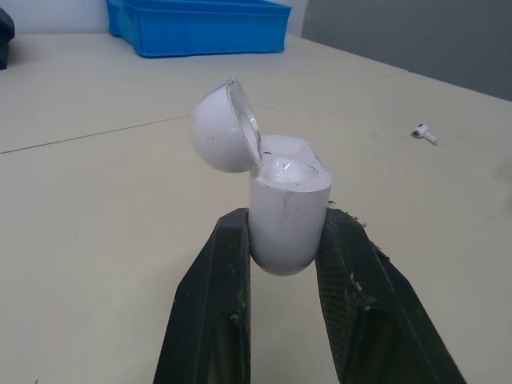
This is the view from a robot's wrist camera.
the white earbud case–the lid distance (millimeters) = 24
